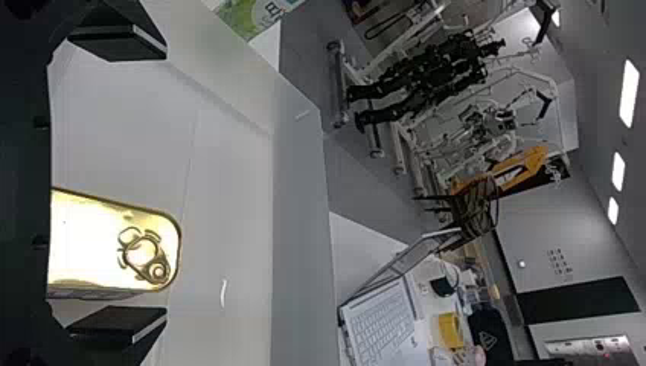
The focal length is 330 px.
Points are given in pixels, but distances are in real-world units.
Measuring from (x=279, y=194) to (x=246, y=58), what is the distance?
0.569 ft

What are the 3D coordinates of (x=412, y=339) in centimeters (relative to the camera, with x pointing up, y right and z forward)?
(-42.8, 22.9, 89.2)

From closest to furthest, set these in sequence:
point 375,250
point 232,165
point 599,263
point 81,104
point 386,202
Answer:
point 81,104 < point 232,165 < point 375,250 < point 386,202 < point 599,263

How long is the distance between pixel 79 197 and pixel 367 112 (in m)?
3.096

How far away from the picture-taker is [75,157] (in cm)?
25.5

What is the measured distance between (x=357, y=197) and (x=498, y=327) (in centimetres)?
154.1

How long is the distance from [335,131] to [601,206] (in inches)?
226.09

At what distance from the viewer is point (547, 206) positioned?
6.245 metres

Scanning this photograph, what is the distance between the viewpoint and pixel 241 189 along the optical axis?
1.320 feet

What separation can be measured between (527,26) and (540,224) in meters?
3.641

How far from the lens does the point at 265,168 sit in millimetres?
457

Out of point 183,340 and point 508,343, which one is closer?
point 183,340

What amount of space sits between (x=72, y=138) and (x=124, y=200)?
61 millimetres

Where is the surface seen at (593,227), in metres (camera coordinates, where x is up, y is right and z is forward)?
(-0.833, 4.779, 5.888)

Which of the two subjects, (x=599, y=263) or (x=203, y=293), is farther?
(x=599, y=263)

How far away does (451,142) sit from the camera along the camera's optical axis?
13.389 ft

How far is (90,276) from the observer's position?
0.190m

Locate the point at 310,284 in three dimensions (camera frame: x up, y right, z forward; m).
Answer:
(-0.111, -0.019, 0.356)

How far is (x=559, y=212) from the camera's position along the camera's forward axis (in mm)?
6143

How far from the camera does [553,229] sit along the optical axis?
614.5 cm

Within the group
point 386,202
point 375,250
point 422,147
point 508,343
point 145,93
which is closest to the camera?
point 145,93

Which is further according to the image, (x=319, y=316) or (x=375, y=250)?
(x=375, y=250)

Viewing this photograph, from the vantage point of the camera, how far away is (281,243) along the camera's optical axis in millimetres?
407
